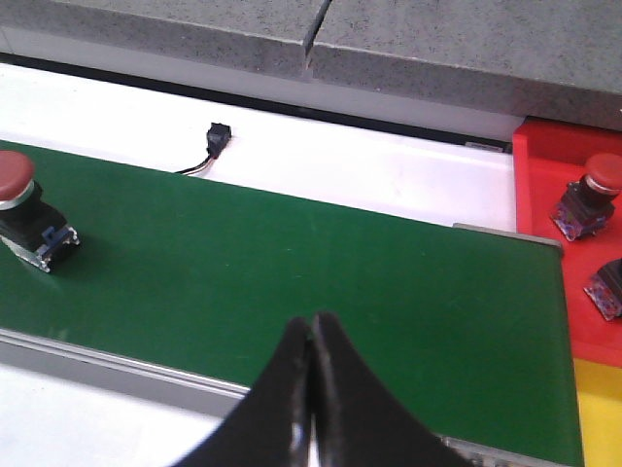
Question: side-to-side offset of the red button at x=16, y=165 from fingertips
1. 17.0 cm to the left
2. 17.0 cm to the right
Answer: 1.

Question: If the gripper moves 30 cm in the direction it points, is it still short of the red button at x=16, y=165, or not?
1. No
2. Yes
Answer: 1.

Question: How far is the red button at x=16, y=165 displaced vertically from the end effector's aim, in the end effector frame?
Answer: 0.5 cm up

